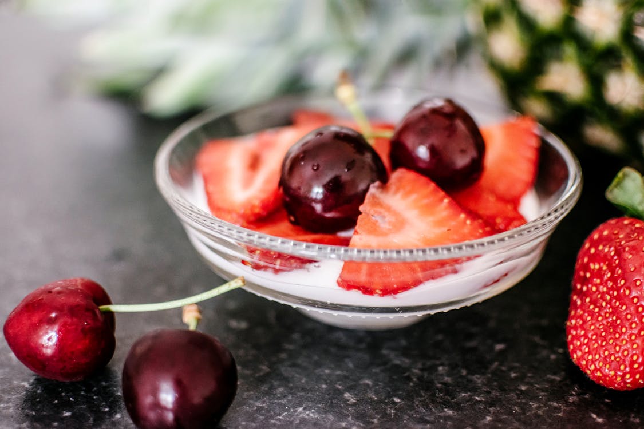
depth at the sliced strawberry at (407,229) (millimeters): 237
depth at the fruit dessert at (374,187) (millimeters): 241
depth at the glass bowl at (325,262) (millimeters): 227
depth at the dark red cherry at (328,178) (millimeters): 237
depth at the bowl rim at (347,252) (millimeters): 220
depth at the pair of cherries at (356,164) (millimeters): 239
